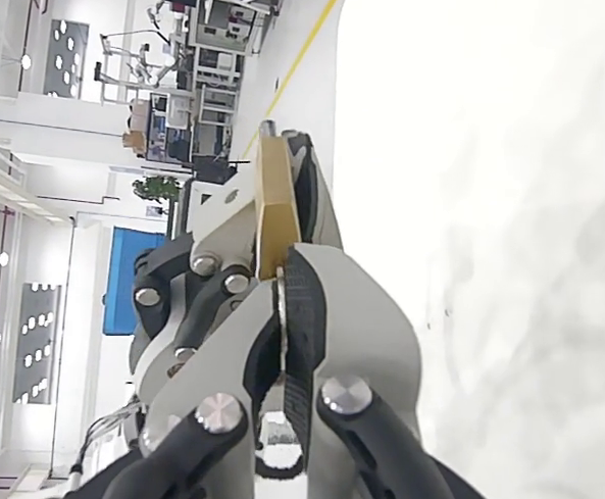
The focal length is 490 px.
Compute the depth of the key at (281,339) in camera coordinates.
Roughly 116 mm

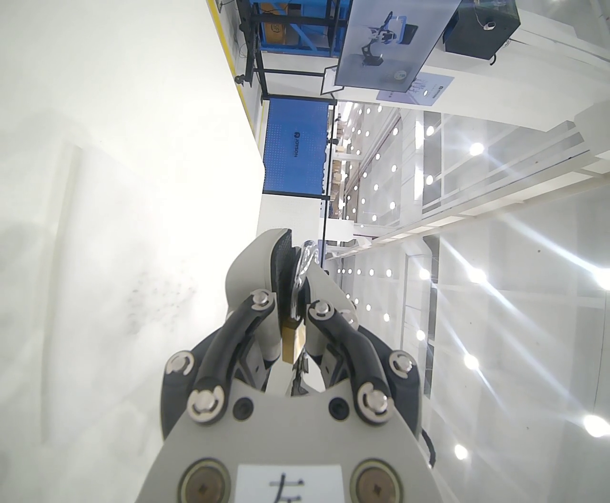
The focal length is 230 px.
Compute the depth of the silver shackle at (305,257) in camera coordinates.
Roughly 121 mm

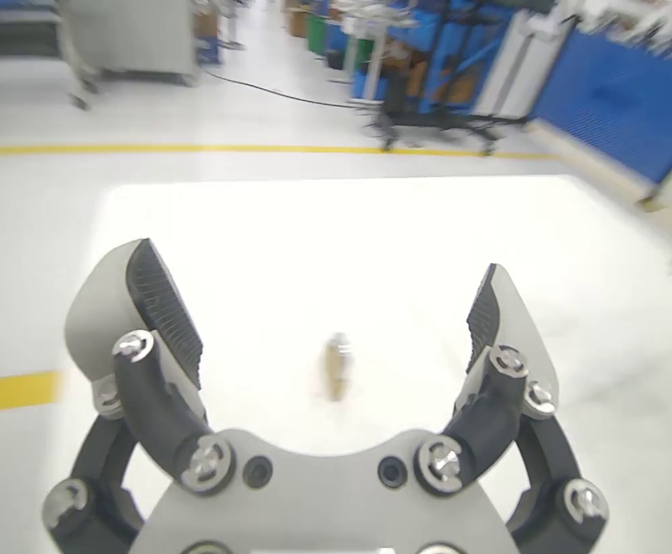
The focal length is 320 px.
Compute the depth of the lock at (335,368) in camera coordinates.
Roughly 287 mm

